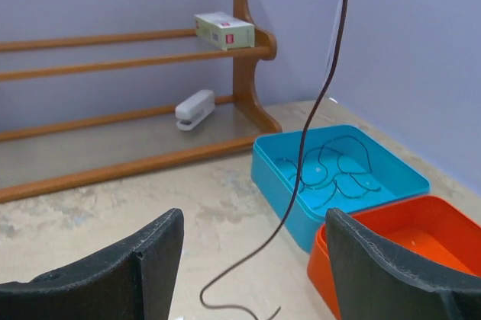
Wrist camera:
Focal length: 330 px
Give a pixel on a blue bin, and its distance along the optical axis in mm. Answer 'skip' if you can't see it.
(275, 183), 430mm
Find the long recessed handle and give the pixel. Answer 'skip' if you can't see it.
skip
